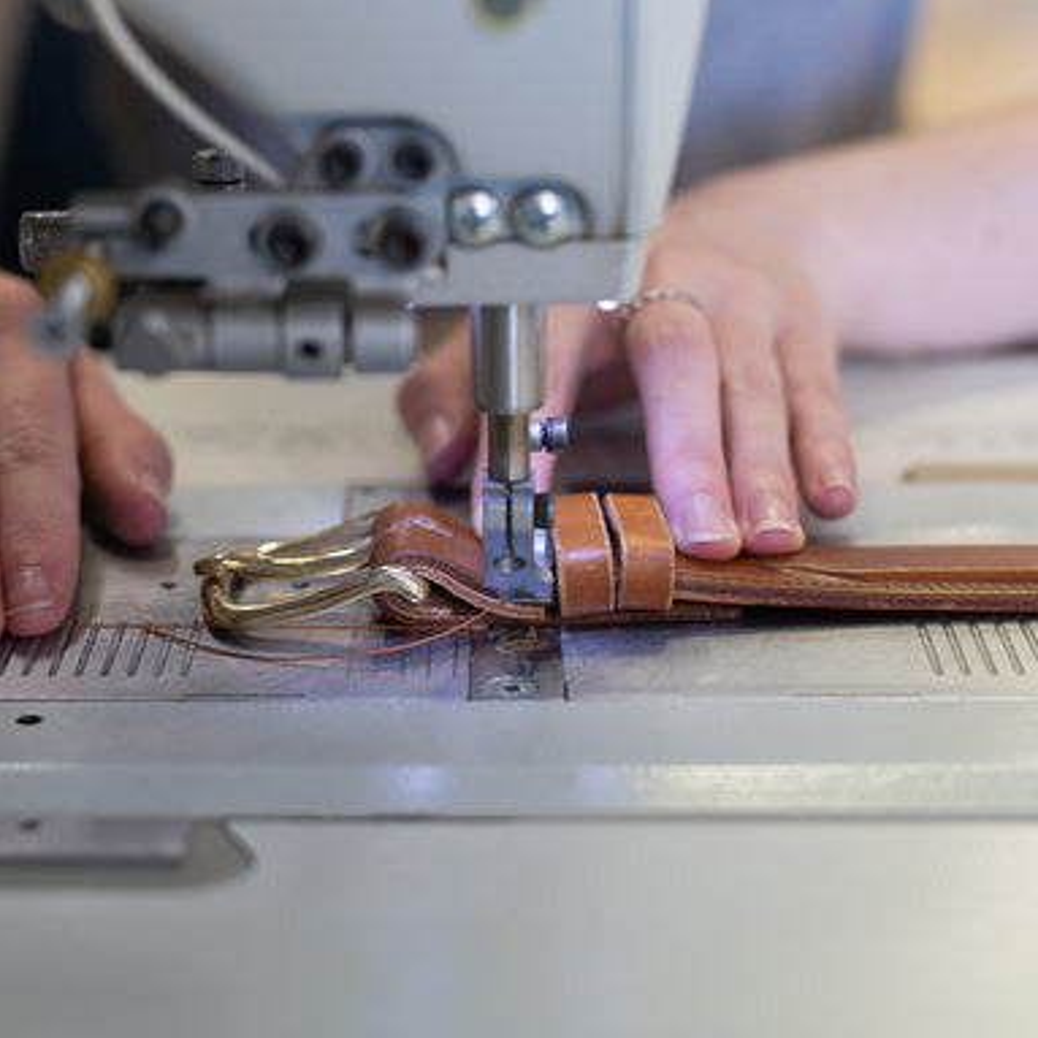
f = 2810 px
(1) Depth-wise, which is further back, the metal buckle located at [313, 570] or the metal screw on machine located at [71, 302]?
Solution: the metal buckle
(2) Check the length of the metal buckle located at [313, 570]. Give it in m.
Solution: 0.053 meters
(3) I'm curious how wide the metal screw on machine located at [71, 302] is. Give it in m.
Solution: 0.016 meters
